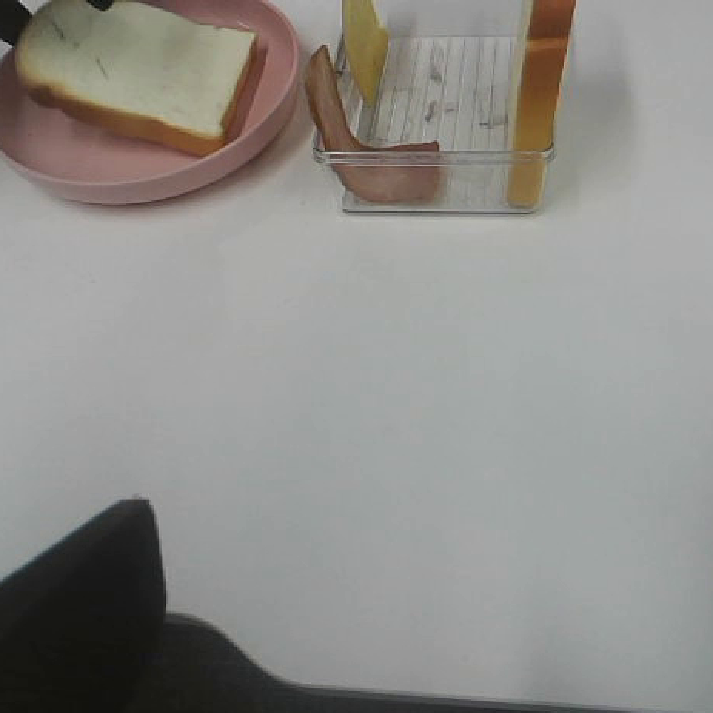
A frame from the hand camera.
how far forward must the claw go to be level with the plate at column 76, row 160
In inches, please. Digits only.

15.5

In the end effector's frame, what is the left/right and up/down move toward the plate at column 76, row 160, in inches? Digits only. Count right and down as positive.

[-8.4, -0.2]

